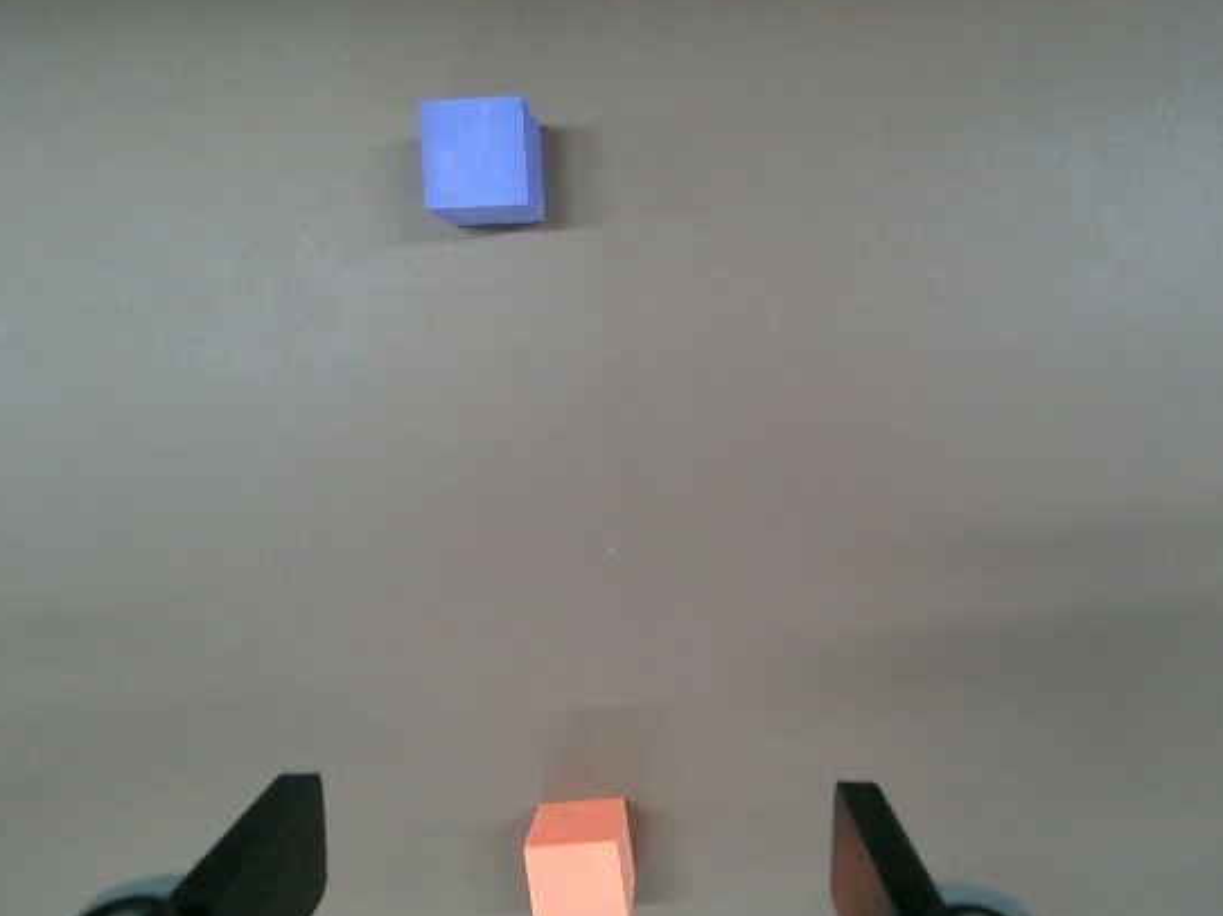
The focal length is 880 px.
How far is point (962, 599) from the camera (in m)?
0.576
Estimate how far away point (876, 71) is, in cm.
53.7
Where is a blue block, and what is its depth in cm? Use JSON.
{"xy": [481, 143], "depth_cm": 49.4}
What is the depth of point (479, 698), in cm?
59.9
